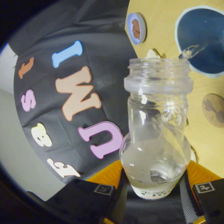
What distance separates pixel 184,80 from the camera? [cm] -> 5.5 cm
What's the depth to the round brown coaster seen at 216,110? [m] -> 0.169 m
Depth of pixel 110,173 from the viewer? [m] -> 0.101 m
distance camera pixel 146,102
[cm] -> 6.5 cm
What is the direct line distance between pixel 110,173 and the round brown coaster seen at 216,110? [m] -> 0.249 m
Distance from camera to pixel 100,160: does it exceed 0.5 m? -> yes
